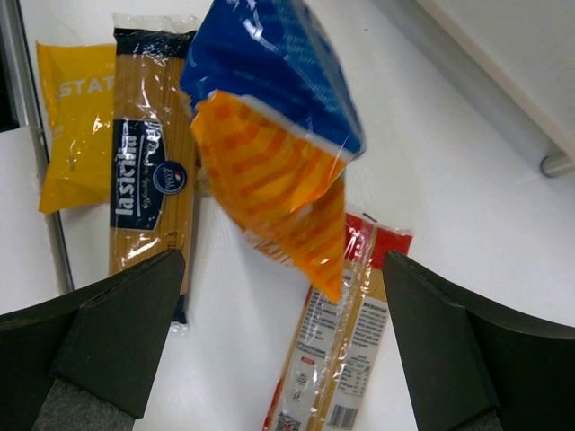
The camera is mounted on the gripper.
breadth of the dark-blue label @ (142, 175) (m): 0.070
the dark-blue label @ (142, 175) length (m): 0.104
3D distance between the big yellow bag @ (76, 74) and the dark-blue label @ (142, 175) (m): 0.132
